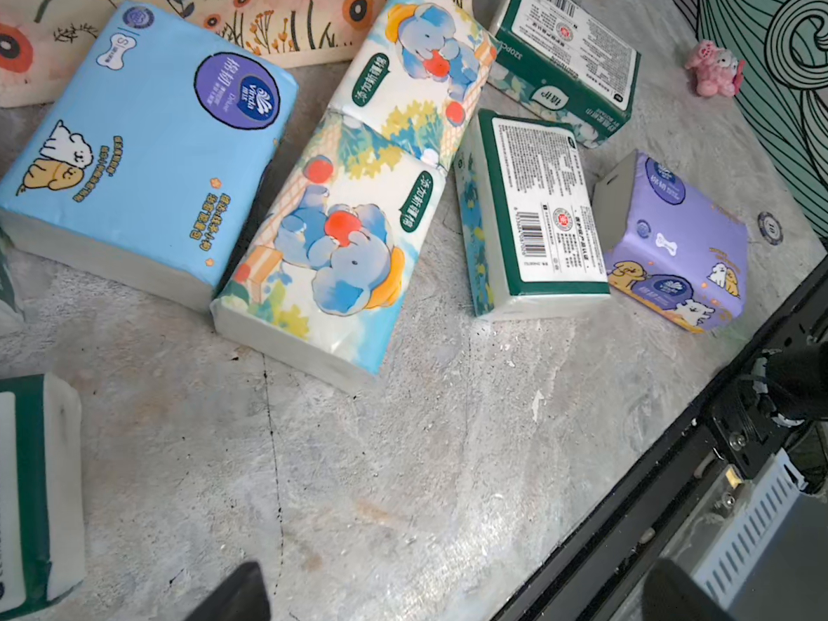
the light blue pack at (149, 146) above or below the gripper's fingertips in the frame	above
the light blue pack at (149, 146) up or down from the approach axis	up
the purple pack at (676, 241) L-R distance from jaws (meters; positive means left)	-0.185
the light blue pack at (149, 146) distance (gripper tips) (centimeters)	25.4
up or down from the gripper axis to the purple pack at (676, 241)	down
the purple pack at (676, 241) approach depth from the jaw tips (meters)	0.312
